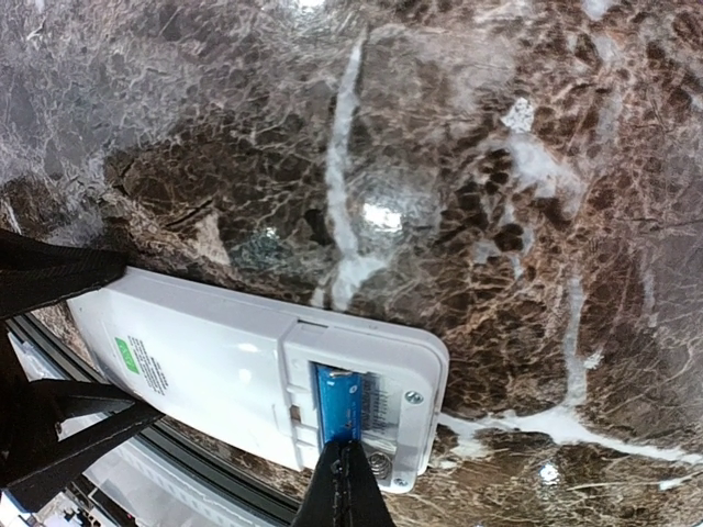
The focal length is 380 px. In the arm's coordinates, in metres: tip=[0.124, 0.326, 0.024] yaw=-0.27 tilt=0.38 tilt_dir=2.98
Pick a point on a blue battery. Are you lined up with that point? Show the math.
Blue battery: at (337, 384)
Going straight down, the gripper lands at: (360, 417)
Offset right in the image: about -0.001 m
Offset up in the image: about 0.028 m
Image right, in the arm's axes = (cos(yaw), sin(yaw)) = (cos(-0.27), sin(-0.27)) = (0.964, -0.267)
Image up, in the arm's axes = (-sin(yaw), cos(yaw)) = (0.267, 0.964)
Move = offset right * image right + offset up * image up = -0.001 * (0.964, -0.267) + 0.028 * (0.267, 0.964) = (0.007, 0.027) m
Goal = tip + move = (0.124, 0.326) + (0.007, 0.027) = (0.131, 0.353) m
Length of the move = sqrt(0.007^2 + 0.027^2) = 0.028 m
Lined up (within 0.02 m)? 0.028 >= 0.02, so no
